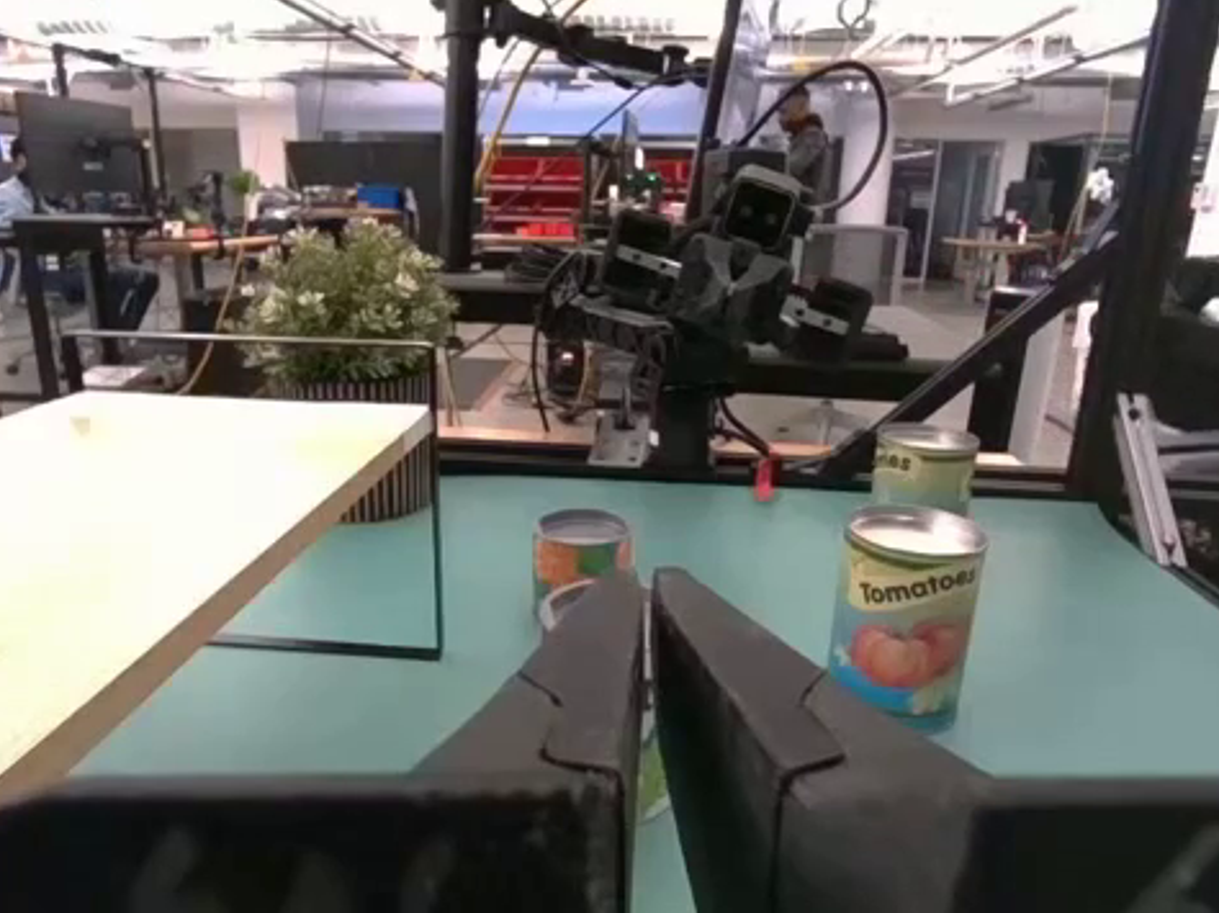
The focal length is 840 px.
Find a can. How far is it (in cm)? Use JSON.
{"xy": [914, 556], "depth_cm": 39.3}
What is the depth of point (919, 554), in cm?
39.2
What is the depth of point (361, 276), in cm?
64.1
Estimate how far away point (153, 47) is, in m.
4.461
